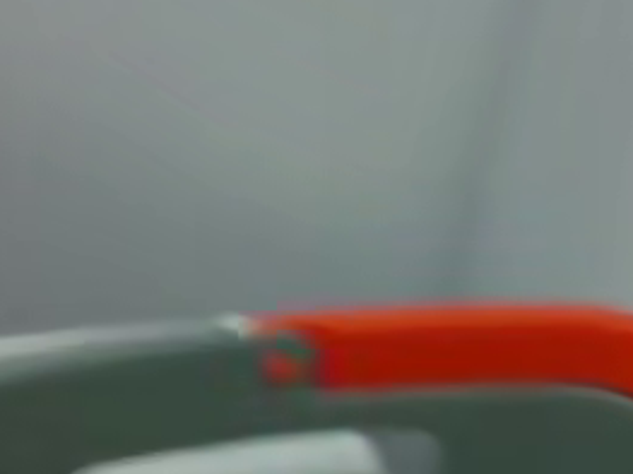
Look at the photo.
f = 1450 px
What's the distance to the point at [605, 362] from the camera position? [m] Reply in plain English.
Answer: Along the camera's viewing axis, the point at [605, 362] is 0.437 metres out.
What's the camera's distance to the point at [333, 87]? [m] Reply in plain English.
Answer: The point at [333, 87] is at a depth of 0.747 metres.
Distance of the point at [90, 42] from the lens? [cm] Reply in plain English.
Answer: The point at [90, 42] appears at a camera distance of 70.2 centimetres.
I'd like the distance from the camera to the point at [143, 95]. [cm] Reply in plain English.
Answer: The z-distance from the camera to the point at [143, 95] is 72.4 centimetres.
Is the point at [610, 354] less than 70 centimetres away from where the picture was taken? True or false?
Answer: true
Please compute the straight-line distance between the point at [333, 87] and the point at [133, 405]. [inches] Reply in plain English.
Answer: The distance of the point at [333, 87] from the point at [133, 405] is about 15.5 inches.
